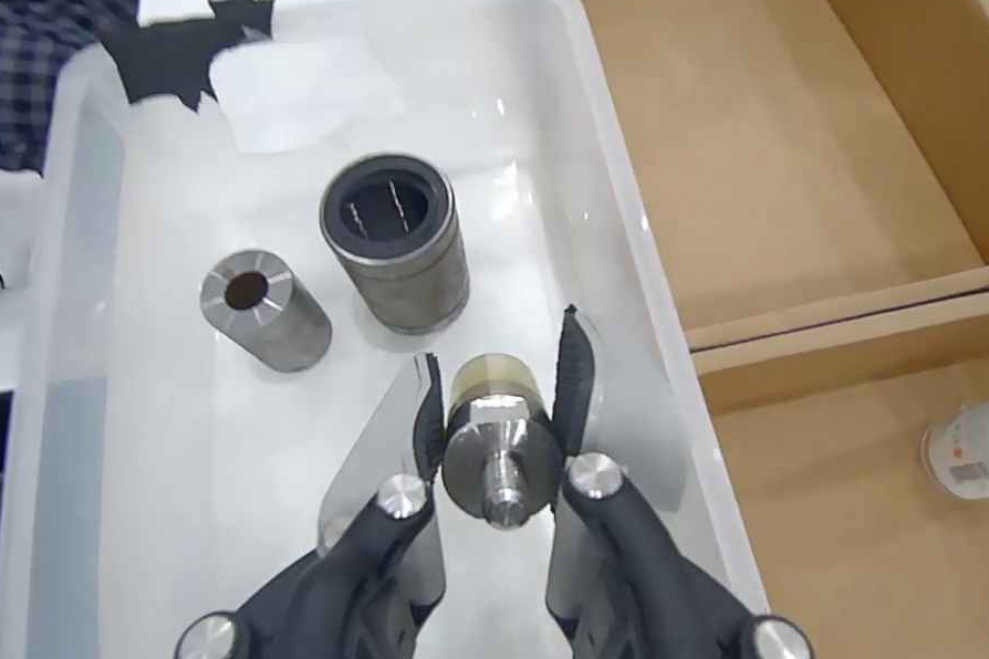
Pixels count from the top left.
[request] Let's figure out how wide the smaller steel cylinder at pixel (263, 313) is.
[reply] Close to 35 millimeters.
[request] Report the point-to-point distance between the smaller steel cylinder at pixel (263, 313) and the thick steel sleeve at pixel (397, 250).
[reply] Around 62 millimeters.
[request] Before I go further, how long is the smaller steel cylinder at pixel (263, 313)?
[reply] Best guess, 60 millimeters.
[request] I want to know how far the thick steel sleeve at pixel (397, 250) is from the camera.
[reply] 191 millimeters or so.
